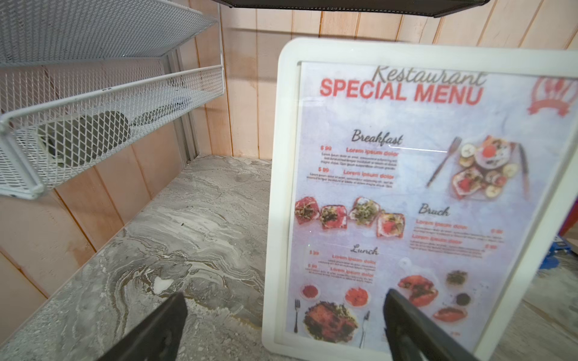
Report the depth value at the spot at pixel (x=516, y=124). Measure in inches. 4.1 inches
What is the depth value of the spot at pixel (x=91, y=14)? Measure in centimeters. 18.1 centimeters
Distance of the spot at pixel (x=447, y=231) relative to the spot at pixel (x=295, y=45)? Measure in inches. 5.3 inches
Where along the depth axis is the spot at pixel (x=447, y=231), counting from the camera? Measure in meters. 0.122 meters
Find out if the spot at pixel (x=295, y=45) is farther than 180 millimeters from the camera no
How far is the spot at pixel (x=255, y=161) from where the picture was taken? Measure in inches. 17.7 inches
